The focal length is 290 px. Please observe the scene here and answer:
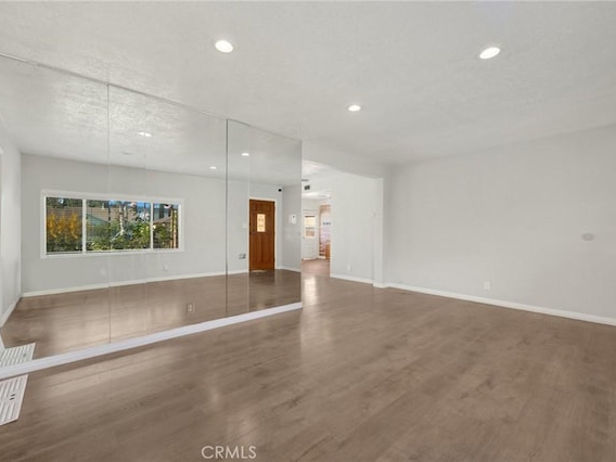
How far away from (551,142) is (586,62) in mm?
2502

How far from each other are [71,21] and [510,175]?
5.95m

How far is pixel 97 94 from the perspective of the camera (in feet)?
9.78

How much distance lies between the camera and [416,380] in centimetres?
258

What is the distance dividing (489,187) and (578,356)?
304 centimetres

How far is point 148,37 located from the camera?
2191 millimetres

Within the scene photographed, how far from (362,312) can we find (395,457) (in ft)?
9.55

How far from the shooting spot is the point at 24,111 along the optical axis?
3.05 m

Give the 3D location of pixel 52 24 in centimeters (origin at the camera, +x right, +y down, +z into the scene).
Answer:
(-183, -148, 206)

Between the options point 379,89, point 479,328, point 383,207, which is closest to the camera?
point 379,89

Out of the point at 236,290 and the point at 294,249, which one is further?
the point at 294,249

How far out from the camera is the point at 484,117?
3852mm

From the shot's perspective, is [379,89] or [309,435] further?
[379,89]

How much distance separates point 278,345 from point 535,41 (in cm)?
358

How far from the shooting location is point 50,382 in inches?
96.2

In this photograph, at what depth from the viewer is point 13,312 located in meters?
3.01

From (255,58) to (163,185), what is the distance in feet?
7.19

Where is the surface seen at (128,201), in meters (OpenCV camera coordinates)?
(-2.11, -0.35, 3.39)

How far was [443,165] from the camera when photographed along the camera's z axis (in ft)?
19.4

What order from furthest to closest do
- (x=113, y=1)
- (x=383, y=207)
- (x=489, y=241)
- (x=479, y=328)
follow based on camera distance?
(x=383, y=207) → (x=489, y=241) → (x=479, y=328) → (x=113, y=1)

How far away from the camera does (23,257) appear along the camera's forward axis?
2.95 metres

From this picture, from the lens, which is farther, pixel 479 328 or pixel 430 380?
pixel 479 328

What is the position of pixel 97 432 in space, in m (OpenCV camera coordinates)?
(-1.36, 1.30, 1.86)
